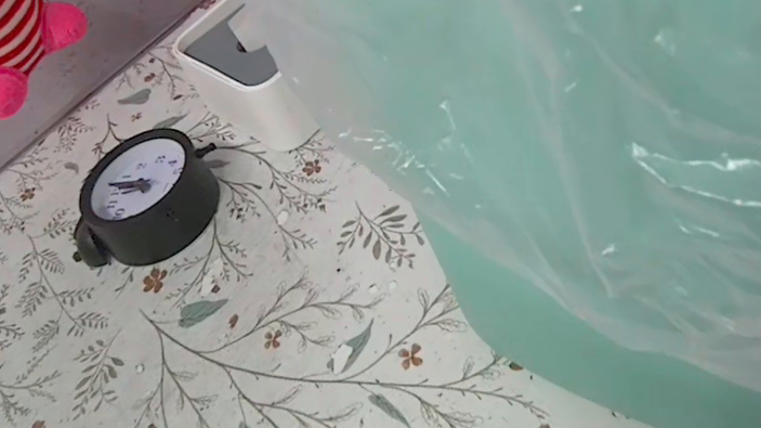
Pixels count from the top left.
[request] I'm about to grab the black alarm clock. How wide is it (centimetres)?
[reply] about 9.7 centimetres
